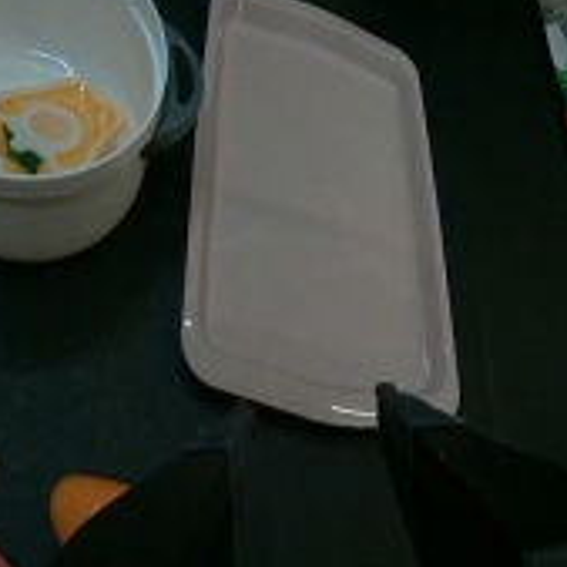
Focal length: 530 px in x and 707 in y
Give me the depth of the white bowl at column 11, row 88. Measure in meters. Roughly is fine.
=> 0.26
Which is closer: the spot at pixel column 337, row 504, the pink slab at column 313, row 206?
=> spot at pixel column 337, row 504
I need to know which is nearer the camera, the spot at pixel column 306, row 253 or the spot at pixel column 548, row 260.
=> spot at pixel column 306, row 253
Let me know the depth of the spot at pixel column 488, row 196. Measure in meters. Roughly is fine.
=> 0.36
For this image, determine the depth of the spot at pixel column 82, row 125. Measure in meters. Roughly is fine.
=> 0.25
Of the spot at pixel column 293, row 501 and the spot at pixel column 484, row 31, which has the smaller depth?
=> spot at pixel column 293, row 501
